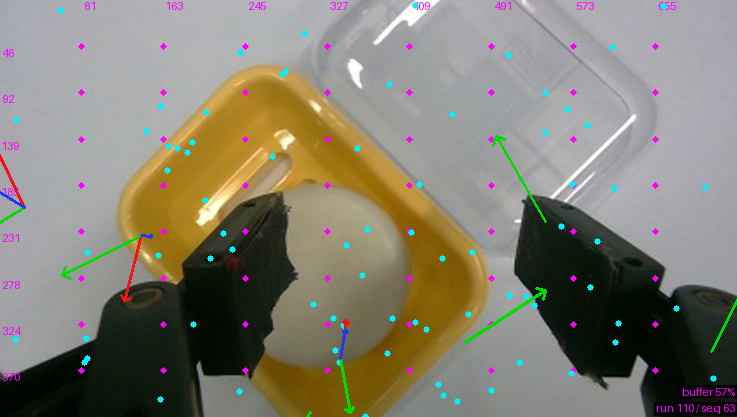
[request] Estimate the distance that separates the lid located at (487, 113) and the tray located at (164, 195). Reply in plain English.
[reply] Roughly 0.144m.
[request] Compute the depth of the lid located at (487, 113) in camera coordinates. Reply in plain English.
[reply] The lid located at (487, 113) sits about 0.173m away.
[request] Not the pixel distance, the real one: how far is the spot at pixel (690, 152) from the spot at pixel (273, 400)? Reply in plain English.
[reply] roughly 0.203m
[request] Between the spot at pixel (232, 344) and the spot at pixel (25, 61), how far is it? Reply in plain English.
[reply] Roughly 0.220m in a straight line.
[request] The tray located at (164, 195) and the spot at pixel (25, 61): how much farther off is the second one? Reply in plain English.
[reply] I'd say 0.041m.
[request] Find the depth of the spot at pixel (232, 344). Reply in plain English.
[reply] 0.071m from the camera.
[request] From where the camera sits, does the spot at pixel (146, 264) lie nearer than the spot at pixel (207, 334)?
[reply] No.
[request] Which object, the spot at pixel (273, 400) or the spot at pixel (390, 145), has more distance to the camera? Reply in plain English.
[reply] The spot at pixel (390, 145), I'd say.
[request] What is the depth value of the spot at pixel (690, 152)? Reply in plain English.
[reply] Estimated at 0.165m.
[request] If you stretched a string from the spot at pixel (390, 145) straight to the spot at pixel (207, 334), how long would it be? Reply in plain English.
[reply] My estimate is 0.124m.
